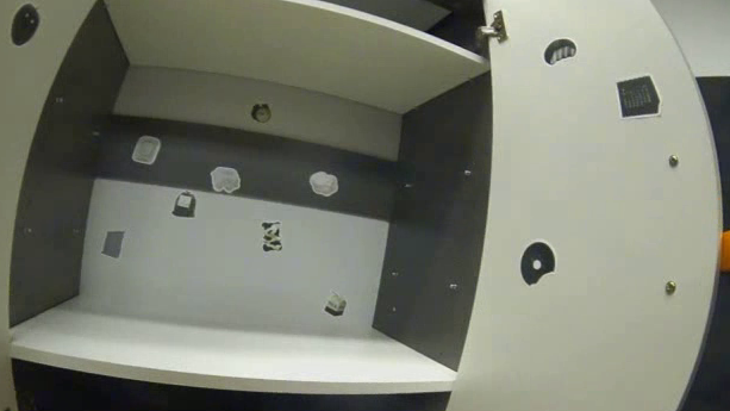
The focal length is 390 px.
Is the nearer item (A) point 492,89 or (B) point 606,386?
(B) point 606,386

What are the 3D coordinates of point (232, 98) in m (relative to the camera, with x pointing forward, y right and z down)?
(0.581, -0.207, -0.208)

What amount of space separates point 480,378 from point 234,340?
27.2 centimetres

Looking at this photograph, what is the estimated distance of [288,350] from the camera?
1.210 feet

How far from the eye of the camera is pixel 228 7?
0.392m

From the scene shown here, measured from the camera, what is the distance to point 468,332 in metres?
0.363

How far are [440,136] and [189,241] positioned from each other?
420mm

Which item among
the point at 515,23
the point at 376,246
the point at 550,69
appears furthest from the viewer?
the point at 376,246

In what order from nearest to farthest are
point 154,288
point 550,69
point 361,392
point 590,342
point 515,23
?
point 590,342, point 361,392, point 550,69, point 515,23, point 154,288

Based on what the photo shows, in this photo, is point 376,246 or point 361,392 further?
point 376,246

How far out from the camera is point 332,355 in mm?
378

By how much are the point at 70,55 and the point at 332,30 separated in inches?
12.20

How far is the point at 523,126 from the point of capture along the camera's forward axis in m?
0.382

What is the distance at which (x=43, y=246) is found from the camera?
12.24 inches

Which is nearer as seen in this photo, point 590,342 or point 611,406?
point 611,406

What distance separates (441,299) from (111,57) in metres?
0.595

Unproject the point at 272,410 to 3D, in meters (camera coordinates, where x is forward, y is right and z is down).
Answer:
(0.482, -0.133, 0.347)

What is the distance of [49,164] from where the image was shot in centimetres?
30.1

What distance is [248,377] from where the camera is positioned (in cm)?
25.7

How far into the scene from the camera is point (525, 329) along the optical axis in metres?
0.302

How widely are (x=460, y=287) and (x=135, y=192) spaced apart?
487 millimetres

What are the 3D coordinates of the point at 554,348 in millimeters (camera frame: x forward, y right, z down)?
(266, 162, 122)

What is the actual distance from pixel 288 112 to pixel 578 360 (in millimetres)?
564
